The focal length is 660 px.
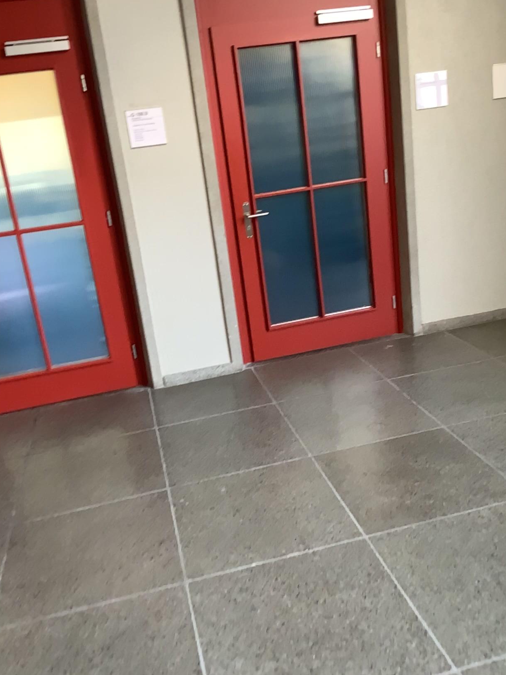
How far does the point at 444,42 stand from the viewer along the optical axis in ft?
13.5

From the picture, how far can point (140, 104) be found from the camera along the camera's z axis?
149 inches

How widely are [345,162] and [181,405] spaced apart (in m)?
1.88

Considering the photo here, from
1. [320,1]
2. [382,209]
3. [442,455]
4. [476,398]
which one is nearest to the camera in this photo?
[442,455]

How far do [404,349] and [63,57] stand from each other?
9.06ft

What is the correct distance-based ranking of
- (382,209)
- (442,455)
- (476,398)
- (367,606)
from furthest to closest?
(382,209), (476,398), (442,455), (367,606)

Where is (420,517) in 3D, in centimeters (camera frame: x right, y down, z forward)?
(65, 70, 261)

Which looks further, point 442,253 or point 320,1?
point 442,253

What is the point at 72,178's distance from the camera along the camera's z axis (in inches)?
152

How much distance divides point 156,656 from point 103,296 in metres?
2.45

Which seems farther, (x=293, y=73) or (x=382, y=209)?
(x=382, y=209)

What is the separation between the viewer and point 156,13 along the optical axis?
367 cm

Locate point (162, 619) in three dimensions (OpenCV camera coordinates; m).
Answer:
(-0.30, 0.94, 2.24)

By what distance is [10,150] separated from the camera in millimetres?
3767

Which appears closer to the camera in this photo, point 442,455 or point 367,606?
point 367,606

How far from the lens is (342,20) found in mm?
3980

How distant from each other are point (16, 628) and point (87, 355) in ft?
6.97

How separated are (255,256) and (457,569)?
246cm

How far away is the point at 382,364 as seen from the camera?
418cm

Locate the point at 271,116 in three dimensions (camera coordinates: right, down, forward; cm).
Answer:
(11, -137, 406)

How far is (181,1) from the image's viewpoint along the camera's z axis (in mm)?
3692

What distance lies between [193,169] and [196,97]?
42 centimetres

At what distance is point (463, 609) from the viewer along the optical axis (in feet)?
6.96
